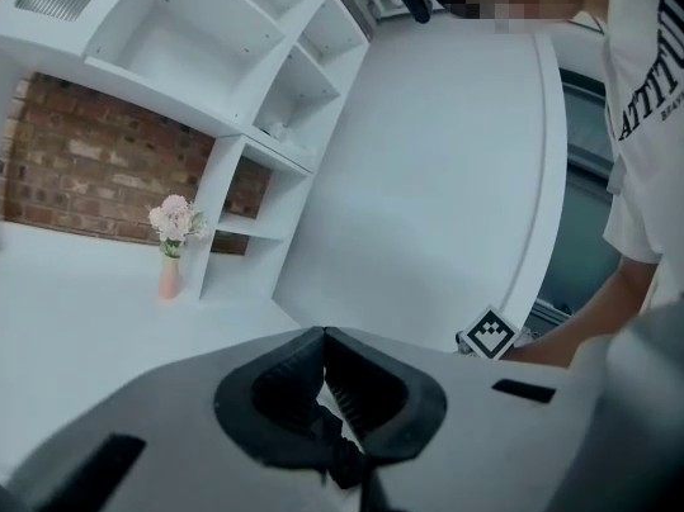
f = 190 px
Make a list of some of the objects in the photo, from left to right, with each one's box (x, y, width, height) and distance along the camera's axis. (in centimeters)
- pink flower: [150, 195, 59, 53], 37.2 cm
- pink vase: [159, 255, 21, 45], 44.9 cm

